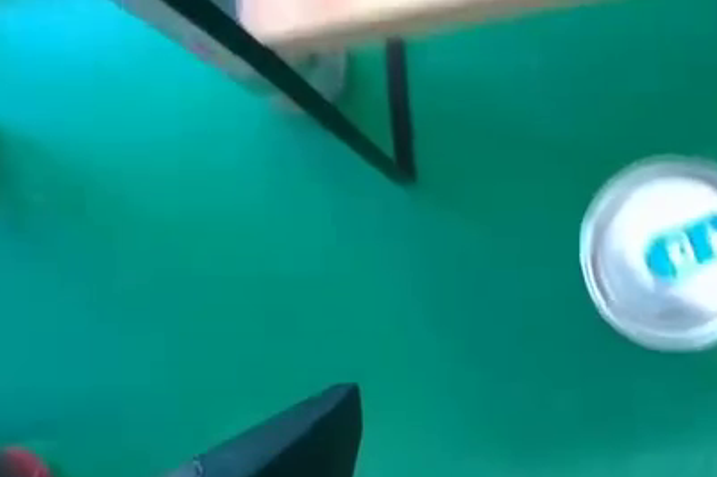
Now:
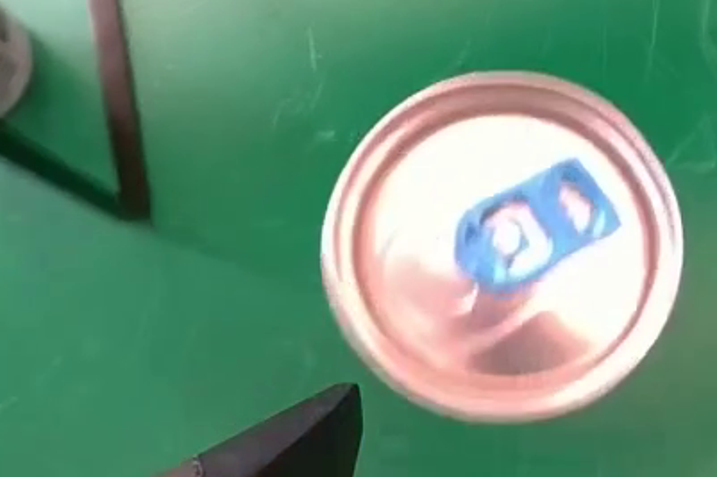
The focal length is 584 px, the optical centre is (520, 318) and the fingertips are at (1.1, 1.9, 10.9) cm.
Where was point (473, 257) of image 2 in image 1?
[660, 256]
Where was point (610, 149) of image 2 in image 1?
out of view
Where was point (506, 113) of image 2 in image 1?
[683, 178]
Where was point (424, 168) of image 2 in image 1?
[638, 205]
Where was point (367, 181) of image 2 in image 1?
[607, 210]
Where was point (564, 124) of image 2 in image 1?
[714, 189]
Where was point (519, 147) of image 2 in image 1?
[688, 198]
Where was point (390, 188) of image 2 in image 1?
[618, 215]
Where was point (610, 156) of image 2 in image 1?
out of view
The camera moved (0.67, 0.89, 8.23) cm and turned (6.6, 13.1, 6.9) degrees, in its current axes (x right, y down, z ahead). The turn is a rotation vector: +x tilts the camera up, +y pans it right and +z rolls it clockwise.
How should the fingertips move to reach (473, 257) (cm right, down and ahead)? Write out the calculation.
Same point in image 1: (660, 256)
Lens distortion: small
With the camera's turn undone = (660, 256) rotated by (-6.6, -13.1, -6.9) degrees = (519, 316)
Disparity in y = 316 - 257 = 59 px
Pixels from centre = 316 - 318 = -2 px
Depth = (focal length · move down - pixels from centre · move ahead) / disparity = (584 · 0.89 - (-2) · 8.23) / 59 = (519.76 - (-16.46)) / 59 = 536.22 / 59 = 9.1 cm
Right of the camera = (x - centre x) · depth / focal length = (473 - 520) · 9.1 / 584 = -0.7 cm
Down from the camera = (y - centre y) · depth / focal length = (257 - 318) · 9.1 / 584 = -1.0 cm
Offset = (right, down, depth) - fingertips = (-0.7, -1.0, 9.1) - (1.1, 1.9, 10.9) = (-1.8, -2.9, -1.8) cm
Between the fingers? no
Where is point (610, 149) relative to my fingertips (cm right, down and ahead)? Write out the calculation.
Same point in image 1: out of view, so can't triangulate
Estimated depth ≈ 9.6 cm
Right of the camera = (x - centre x) · depth / focal length = (610 - 520) · 9.6 / 584 = 1.5 cm
Down from the camera = (y - centre y) · depth / focal length = (149 - 318) · 9.6 / 584 = -2.8 cm
Offset = (right, down, depth) - fingertips = (1.5, -2.8, 9.6) - (1.1, 1.9, 10.9) = (0.4, -4.7, -1.3) cm
Between the fingers? no
